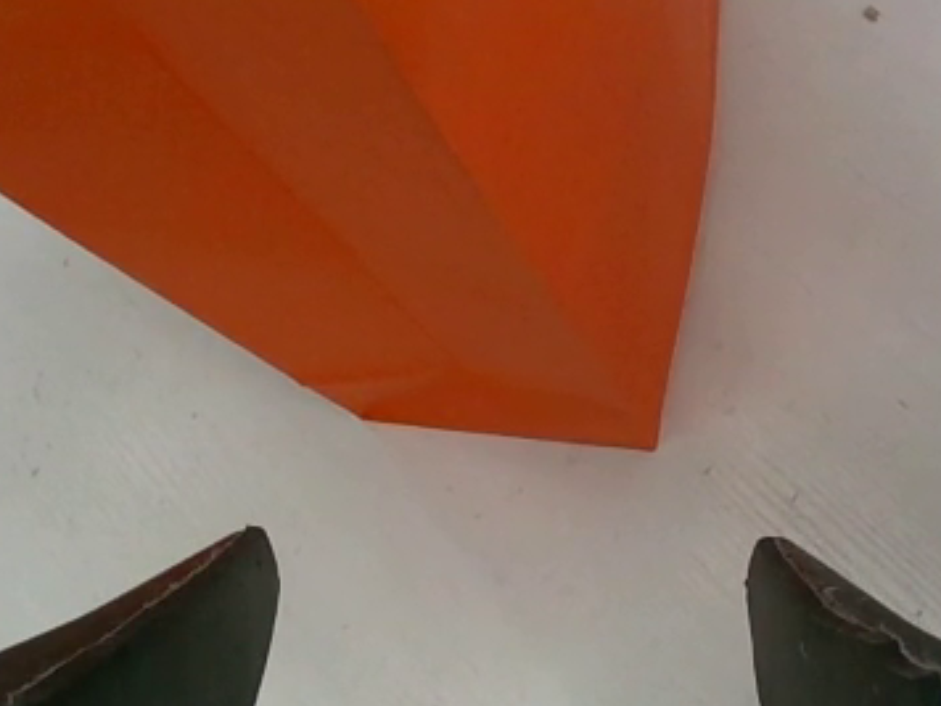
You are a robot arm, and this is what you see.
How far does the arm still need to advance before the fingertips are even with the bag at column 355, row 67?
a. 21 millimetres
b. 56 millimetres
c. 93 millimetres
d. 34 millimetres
b. 56 millimetres
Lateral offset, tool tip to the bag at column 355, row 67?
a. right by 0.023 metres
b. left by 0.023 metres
b. left by 0.023 metres
